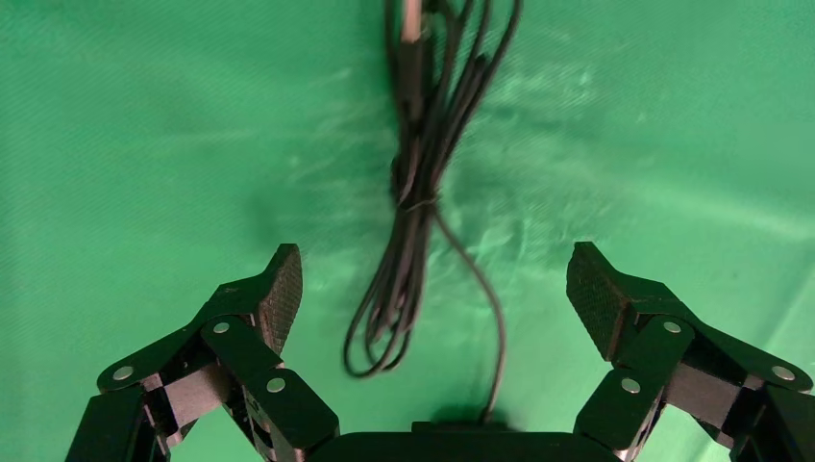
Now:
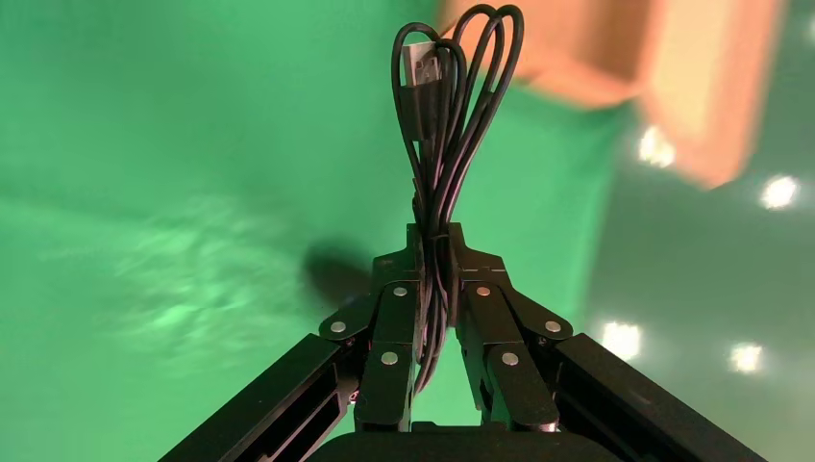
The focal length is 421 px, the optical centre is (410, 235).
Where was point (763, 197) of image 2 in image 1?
out of view
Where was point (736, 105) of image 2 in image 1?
out of view
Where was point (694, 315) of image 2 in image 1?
out of view
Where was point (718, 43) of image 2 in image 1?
out of view
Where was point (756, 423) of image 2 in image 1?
out of view
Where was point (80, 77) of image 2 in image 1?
out of view
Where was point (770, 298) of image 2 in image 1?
out of view
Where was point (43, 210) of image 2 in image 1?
[140, 47]
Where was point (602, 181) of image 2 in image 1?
out of view
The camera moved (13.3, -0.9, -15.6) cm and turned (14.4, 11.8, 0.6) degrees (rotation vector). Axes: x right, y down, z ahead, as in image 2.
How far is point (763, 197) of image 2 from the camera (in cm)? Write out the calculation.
Match in image 1: out of view, so can't triangulate
Depth by eye ≈ 51.4 cm
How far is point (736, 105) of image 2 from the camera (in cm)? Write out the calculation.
Match in image 1: out of view, so can't triangulate
Depth by eye ≈ 48.6 cm
